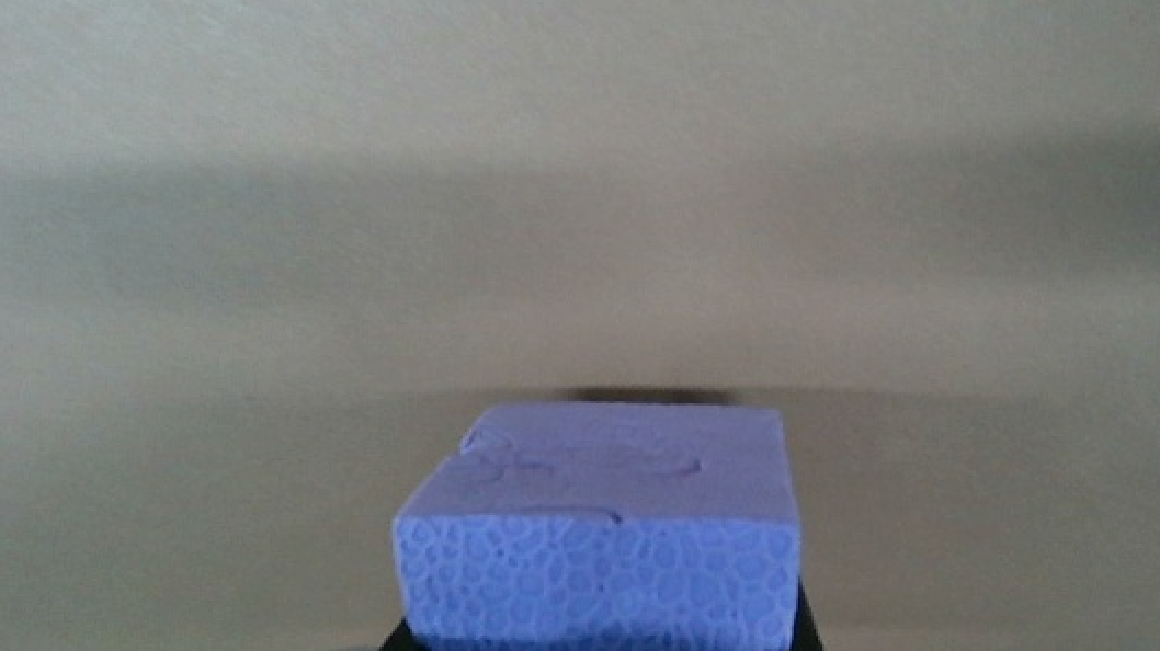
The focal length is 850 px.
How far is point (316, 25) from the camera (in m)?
0.17
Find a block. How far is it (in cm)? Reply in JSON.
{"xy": [599, 562], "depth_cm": 11.7}
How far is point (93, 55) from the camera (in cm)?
17.3
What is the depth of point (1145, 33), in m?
0.17
